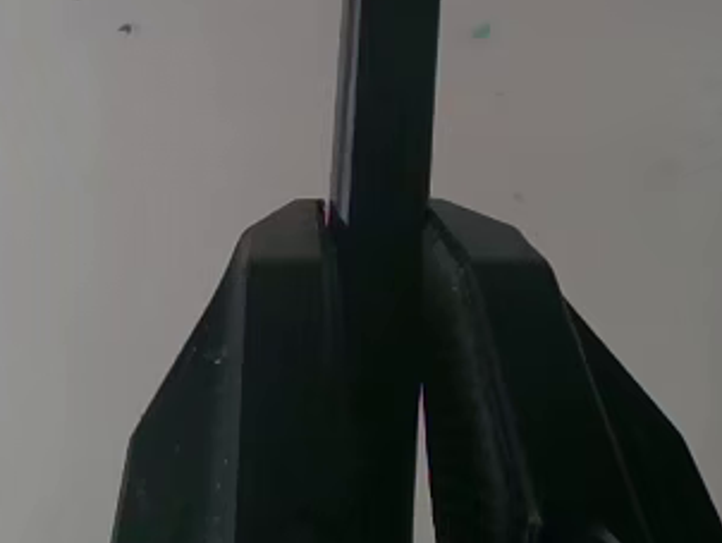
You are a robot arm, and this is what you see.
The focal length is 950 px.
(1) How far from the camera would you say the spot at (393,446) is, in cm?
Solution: 8.6 cm, roughly.
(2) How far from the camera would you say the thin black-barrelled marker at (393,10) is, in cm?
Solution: 8.9 cm, roughly.
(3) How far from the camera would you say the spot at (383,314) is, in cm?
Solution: 8.7 cm, roughly.
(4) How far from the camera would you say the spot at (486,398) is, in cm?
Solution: 7.0 cm, roughly.
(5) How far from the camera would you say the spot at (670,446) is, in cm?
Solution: 6.8 cm, roughly.
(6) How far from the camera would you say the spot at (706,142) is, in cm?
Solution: 15.2 cm, roughly.
